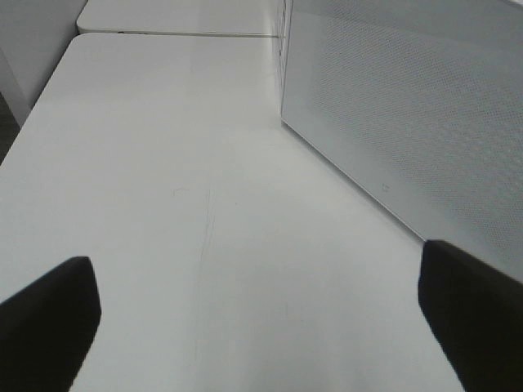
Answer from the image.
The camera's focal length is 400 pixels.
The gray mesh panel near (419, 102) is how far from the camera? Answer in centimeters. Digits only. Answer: 35.0
